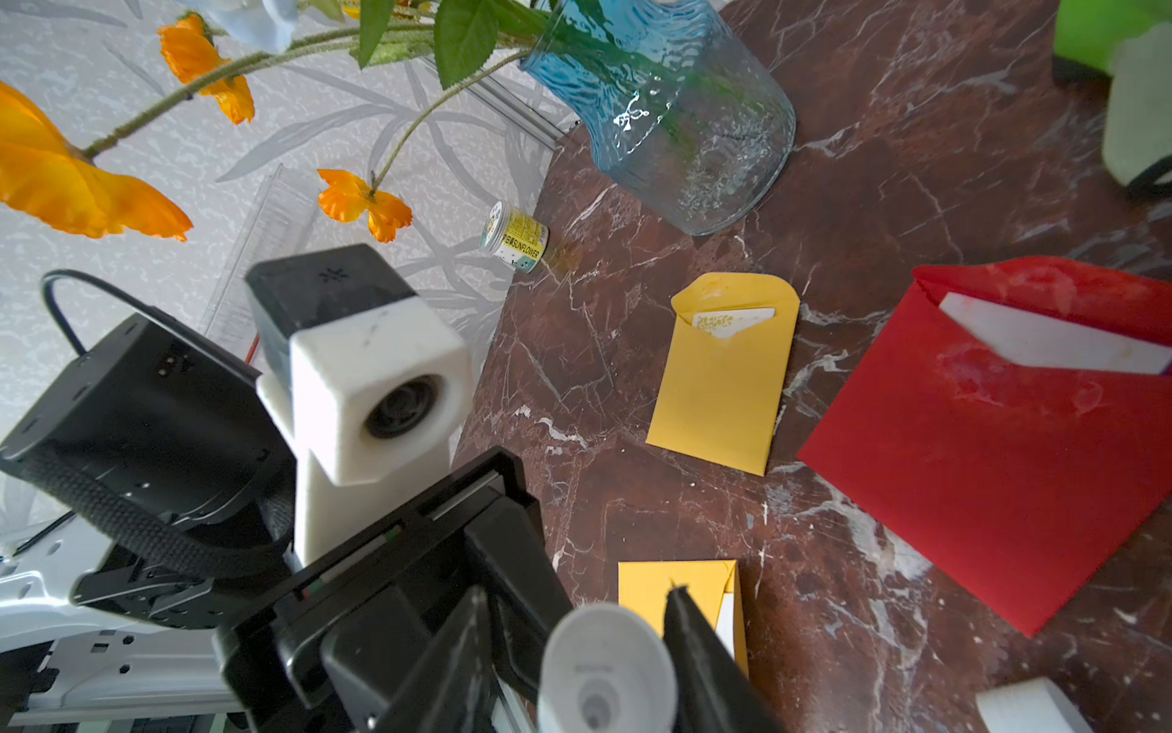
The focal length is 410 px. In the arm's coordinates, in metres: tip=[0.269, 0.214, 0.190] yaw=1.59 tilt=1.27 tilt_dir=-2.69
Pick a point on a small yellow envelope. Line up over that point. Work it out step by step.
Small yellow envelope: at (710, 578)
Spot straight below the gripper: (904, 635)
Error right in the picture ≈ -0.097 m
Error up in the picture ≈ 0.033 m
Picture right, in the arm's axes = (cos(yaw), sin(yaw)) = (cos(1.59), sin(1.59)) = (-0.019, 1.000)
Picture up, in the arm's axes = (-sin(yaw), cos(yaw)) = (-1.000, -0.019)
Move = error right * picture right + error up * picture up = -0.097 * (-0.019, 1.000) + 0.033 * (-1.000, -0.019) = (-0.031, -0.098) m
Target = tip + move = (0.269, 0.214) + (-0.031, -0.098) = (0.238, 0.116) m
Length of the move = sqrt((-0.031)^2 + (-0.098)^2) = 0.103 m
Lined up before moving (within 0.02 m)? 0.103 >= 0.02, so no
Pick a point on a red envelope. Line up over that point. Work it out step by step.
Red envelope: at (1011, 464)
Spot straight below the gripper: (904, 635)
Error right in the picture ≈ 0.062 m
Error up in the picture ≈ 0.056 m
Picture right, in the arm's axes = (cos(yaw), sin(yaw)) = (cos(1.59), sin(1.59)) = (-0.019, 1.000)
Picture up, in the arm's axes = (-sin(yaw), cos(yaw)) = (-1.000, -0.019)
Move = error right * picture right + error up * picture up = 0.062 * (-0.019, 1.000) + 0.056 * (-1.000, -0.019) = (-0.057, 0.061) m
Target = tip + move = (0.269, 0.214) + (-0.057, 0.061) = (0.212, 0.275) m
Length of the move = sqrt((-0.057)^2 + 0.061^2) = 0.083 m
Lined up before moving (within 0.02 m)? 0.083 >= 0.02, so no
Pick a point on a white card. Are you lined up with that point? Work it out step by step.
White card: at (722, 324)
Spot straight below the gripper: (904, 635)
Error right in the picture ≈ -0.046 m
Error up in the picture ≈ 0.195 m
Picture right, in the arm's axes = (cos(yaw), sin(yaw)) = (cos(1.59), sin(1.59)) = (-0.019, 1.000)
Picture up, in the arm's axes = (-sin(yaw), cos(yaw)) = (-1.000, -0.019)
Move = error right * picture right + error up * picture up = -0.046 * (-0.019, 1.000) + 0.195 * (-1.000, -0.019) = (-0.194, -0.050) m
Target = tip + move = (0.269, 0.214) + (-0.194, -0.050) = (0.075, 0.164) m
Length of the move = sqrt((-0.194)^2 + (-0.050)^2) = 0.200 m
Lined up (within 0.02 m)? 0.200 >= 0.02, so no
